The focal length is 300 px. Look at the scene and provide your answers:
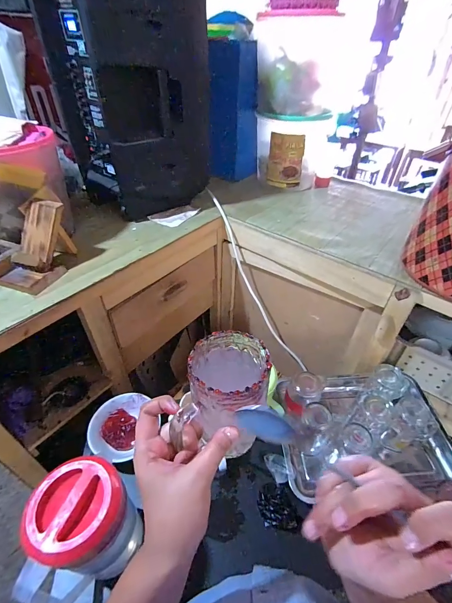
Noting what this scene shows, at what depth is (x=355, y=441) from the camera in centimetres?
65.4

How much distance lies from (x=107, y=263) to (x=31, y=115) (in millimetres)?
725

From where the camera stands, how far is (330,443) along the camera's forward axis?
26.27 inches

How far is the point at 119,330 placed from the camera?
2.610 feet

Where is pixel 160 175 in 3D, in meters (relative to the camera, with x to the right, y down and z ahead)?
(-0.191, -0.367, 0.877)

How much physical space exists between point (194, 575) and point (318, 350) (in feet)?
2.188

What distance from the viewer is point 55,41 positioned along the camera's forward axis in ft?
2.329

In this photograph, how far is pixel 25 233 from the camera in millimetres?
682

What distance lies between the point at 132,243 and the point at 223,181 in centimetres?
53.0

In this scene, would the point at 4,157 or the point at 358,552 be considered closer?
the point at 358,552

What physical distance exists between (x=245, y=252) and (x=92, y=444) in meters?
0.657

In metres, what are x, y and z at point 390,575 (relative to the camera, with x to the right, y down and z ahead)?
(0.105, 0.174, 0.187)

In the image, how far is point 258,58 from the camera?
3.034 ft

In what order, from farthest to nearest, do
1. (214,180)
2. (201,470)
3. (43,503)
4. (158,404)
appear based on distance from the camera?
(214,180), (43,503), (158,404), (201,470)

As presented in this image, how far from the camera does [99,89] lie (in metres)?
0.716

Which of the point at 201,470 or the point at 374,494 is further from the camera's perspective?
the point at 201,470

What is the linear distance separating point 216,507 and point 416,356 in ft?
2.088

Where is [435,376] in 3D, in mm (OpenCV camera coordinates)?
(568, 205, 805)

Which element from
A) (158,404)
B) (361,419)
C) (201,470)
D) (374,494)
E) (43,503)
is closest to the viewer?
(374,494)

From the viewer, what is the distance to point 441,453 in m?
0.665

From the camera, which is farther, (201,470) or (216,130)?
(216,130)

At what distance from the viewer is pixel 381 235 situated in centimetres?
84.0

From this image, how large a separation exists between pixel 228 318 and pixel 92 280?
23.32 inches
